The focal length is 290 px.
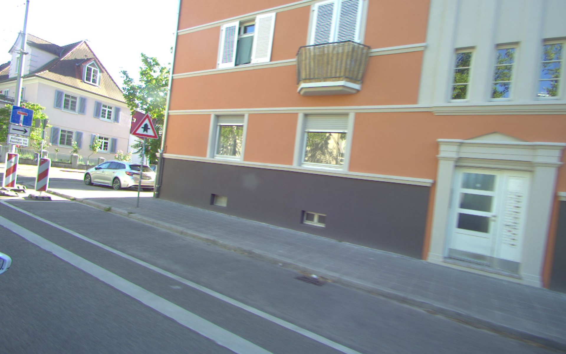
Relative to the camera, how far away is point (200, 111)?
425 inches

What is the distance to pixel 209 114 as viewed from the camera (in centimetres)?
1059

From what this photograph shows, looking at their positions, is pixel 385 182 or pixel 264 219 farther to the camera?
pixel 264 219

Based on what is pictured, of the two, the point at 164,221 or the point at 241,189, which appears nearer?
the point at 164,221

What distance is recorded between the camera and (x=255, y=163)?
9.28 metres

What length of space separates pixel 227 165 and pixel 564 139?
28.0 ft

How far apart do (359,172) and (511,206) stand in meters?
3.29

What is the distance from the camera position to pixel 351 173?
7.64m

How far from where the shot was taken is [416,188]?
22.6ft

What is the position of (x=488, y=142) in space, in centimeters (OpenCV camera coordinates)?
(432, -86, 614)

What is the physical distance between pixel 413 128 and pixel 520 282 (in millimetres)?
3758

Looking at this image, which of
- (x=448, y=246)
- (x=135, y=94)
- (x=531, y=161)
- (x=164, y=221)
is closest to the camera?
(x=531, y=161)

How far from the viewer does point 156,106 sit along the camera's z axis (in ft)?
61.4

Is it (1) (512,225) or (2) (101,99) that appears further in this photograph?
(2) (101,99)

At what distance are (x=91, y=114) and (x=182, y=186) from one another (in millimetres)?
23081

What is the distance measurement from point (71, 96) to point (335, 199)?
28.8 metres

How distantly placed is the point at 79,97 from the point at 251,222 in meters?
26.7

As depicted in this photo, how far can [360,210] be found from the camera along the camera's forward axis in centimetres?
754

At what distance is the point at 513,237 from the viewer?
20.1 feet

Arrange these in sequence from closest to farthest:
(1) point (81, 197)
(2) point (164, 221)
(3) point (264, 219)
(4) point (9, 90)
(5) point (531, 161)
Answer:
1. (5) point (531, 161)
2. (2) point (164, 221)
3. (3) point (264, 219)
4. (1) point (81, 197)
5. (4) point (9, 90)

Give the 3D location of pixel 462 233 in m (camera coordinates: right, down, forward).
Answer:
(4.03, 1.05, 6.59)

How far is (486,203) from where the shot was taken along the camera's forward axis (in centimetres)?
643

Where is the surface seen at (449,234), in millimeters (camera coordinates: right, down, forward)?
(3814, 1096, 6707)
